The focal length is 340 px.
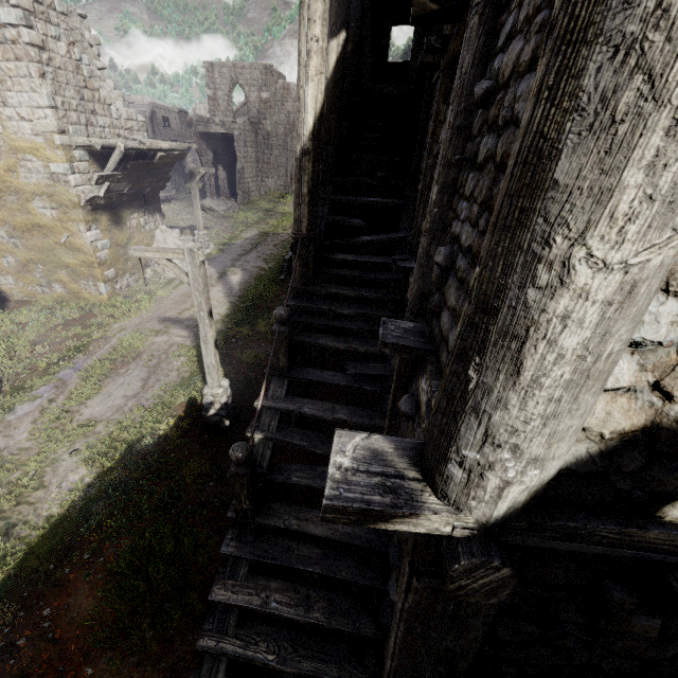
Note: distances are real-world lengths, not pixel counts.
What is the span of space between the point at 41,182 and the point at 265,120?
80.4ft

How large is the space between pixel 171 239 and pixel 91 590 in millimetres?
17124

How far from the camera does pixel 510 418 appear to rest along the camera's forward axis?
129 centimetres

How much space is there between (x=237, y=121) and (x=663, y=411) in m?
33.9

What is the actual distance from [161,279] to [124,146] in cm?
637

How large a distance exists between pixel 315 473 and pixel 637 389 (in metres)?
4.78

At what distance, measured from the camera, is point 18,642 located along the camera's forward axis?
5.21 m

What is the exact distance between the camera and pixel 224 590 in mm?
4645

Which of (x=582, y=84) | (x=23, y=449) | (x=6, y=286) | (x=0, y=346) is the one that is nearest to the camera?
(x=582, y=84)

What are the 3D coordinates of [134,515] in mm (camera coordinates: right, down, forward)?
(-4214, 3626, 6969)

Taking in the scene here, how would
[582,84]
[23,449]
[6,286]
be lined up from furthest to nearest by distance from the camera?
[6,286] > [23,449] > [582,84]

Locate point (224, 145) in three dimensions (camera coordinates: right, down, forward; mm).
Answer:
(-11115, -18696, 32781)

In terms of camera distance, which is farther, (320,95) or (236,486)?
(320,95)

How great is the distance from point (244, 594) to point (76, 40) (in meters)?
22.4

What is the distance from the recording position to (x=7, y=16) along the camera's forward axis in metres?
10.5

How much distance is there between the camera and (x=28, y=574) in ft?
19.7

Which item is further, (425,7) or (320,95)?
(320,95)

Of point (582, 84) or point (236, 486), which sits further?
point (236, 486)

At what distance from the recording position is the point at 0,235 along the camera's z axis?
13859 millimetres

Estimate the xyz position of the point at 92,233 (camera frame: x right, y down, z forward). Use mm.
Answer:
(-10081, -4314, 13875)

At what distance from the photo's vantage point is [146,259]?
17.7m

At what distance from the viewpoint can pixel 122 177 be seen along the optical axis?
45.6 ft

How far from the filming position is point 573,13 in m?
0.94
